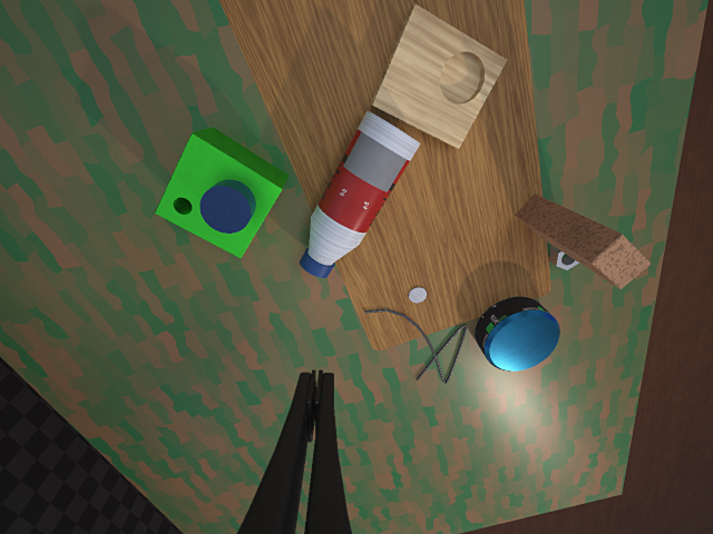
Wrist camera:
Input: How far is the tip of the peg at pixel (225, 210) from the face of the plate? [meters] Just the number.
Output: 0.020
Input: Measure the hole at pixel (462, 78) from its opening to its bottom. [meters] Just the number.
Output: 0.009
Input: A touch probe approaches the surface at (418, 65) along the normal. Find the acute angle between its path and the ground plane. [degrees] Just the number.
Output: 90
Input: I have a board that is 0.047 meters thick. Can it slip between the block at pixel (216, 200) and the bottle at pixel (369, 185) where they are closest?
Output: no
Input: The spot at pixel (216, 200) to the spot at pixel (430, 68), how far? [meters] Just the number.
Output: 0.188
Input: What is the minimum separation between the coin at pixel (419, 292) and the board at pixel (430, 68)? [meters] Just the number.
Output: 0.145
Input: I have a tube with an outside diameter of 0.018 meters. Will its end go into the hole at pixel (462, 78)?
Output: yes
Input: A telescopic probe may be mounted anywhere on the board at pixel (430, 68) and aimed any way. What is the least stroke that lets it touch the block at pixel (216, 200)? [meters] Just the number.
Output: 0.092
